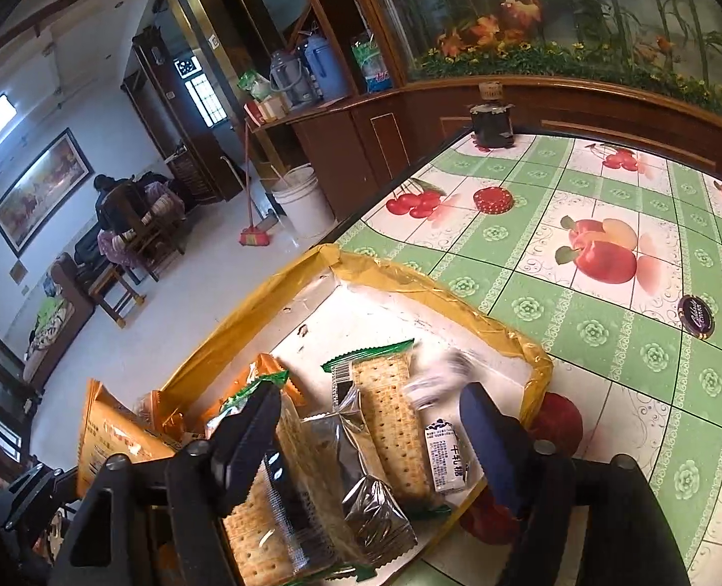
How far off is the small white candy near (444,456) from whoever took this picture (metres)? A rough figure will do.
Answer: In this image, the depth of the small white candy near (444,456) is roughly 0.12 metres.
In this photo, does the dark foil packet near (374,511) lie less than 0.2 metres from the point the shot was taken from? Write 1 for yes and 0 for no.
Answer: 1
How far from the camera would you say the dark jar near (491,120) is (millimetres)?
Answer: The estimated depth of the dark jar near (491,120) from the camera is 343 millimetres.
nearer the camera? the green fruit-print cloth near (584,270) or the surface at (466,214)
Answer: Between the surface at (466,214) and the green fruit-print cloth near (584,270), the nearer to the camera turns out to be the green fruit-print cloth near (584,270).
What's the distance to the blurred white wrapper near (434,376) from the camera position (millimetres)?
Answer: The camera sees the blurred white wrapper near (434,376) at a depth of 167 millimetres.
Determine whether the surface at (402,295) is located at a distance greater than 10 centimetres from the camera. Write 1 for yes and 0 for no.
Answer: 1
